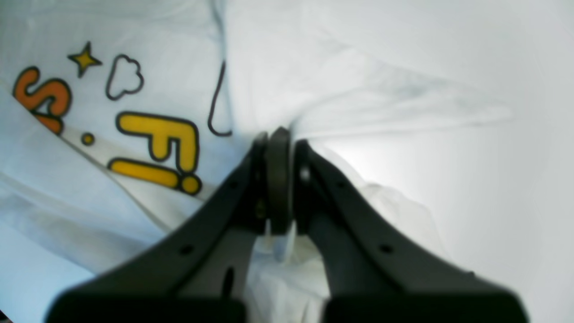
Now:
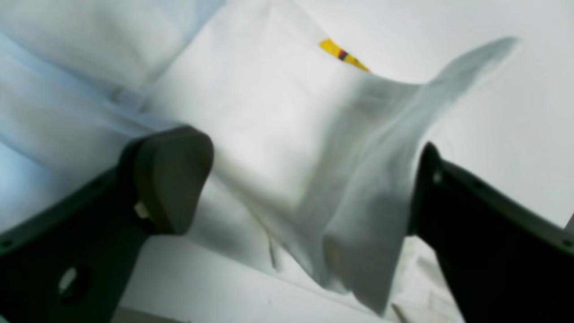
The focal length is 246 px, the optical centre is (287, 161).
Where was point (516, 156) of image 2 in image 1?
[565, 273]
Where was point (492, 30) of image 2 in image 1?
[477, 163]
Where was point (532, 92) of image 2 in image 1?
[552, 206]
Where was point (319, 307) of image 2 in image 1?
out of view
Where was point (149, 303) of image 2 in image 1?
out of view
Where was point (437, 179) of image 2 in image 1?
on the gripper
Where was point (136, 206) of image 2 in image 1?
on the gripper
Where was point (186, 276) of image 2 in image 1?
out of view
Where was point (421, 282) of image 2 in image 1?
out of view
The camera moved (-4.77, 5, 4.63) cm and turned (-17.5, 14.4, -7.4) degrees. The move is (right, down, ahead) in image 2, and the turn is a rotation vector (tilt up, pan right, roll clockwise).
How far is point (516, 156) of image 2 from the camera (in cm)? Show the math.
In image 1: (565, 273)
Lens distortion: too large to triangulate
Estimated depth ≈ 22.0 cm
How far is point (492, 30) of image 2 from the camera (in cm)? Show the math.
In image 1: (477, 163)
Lens distortion: small
Without the rotation = (477, 163) rotated by (17.5, -14.4, 7.4) degrees = (399, 109)
Parallax in x = 399 - 492 = -93 px
Pixels from centre = 399 - 287 = 112 px
Depth = (focal length · move right - pixels from centre · move ahead) / parallax = (246 · (-4.77) - 112 · 4.63) / (-93) = (-1173.42 - 518.56) / (-93) = -1691.98 / (-93) = 18.2 cm
